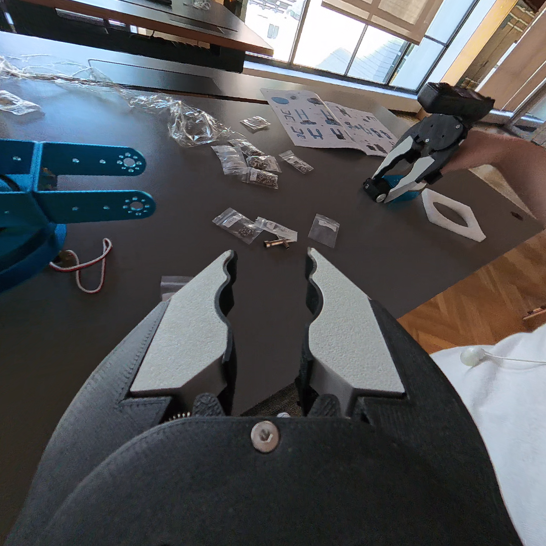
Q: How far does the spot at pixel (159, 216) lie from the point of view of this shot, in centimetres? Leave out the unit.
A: 28.9
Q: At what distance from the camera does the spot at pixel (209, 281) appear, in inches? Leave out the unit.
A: 4.1
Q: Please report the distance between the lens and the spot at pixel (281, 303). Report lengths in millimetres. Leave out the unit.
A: 267
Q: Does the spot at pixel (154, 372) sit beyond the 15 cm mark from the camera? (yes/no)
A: No.
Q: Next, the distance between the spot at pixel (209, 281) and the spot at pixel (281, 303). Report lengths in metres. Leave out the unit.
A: 0.170
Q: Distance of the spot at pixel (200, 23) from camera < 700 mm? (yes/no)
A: No.
